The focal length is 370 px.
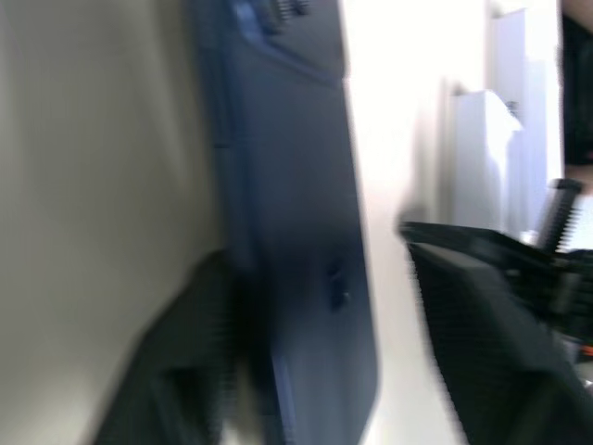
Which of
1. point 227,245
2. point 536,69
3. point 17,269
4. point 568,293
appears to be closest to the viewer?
point 17,269

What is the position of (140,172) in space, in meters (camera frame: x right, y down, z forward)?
(-0.034, -0.011, 0.079)

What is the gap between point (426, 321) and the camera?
0.291 feet

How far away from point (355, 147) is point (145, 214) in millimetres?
90

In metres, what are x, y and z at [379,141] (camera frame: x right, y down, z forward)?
(0.037, -0.037, 0.162)

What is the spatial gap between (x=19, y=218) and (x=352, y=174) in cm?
10.5

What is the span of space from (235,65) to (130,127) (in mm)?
27

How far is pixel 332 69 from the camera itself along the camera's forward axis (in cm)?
12.5

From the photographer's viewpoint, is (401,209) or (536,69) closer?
(401,209)

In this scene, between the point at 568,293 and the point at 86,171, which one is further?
the point at 568,293

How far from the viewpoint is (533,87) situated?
1.036 ft

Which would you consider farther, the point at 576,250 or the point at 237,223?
the point at 576,250

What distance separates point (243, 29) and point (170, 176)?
37 millimetres

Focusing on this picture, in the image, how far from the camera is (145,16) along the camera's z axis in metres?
0.079

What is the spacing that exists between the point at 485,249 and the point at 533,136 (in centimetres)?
22.5

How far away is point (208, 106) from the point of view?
0.083m

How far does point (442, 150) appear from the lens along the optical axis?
0.224 m

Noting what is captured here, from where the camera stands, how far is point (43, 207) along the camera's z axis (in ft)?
0.220

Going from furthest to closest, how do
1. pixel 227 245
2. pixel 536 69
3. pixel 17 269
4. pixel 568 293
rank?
pixel 536 69 > pixel 568 293 > pixel 227 245 > pixel 17 269

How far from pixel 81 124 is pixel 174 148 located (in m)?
0.019

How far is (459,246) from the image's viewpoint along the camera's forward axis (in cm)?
16.9

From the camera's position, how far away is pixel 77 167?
0.071m

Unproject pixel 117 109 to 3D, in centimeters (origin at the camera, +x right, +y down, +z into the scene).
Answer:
(-3.7, -2.4, 7.5)
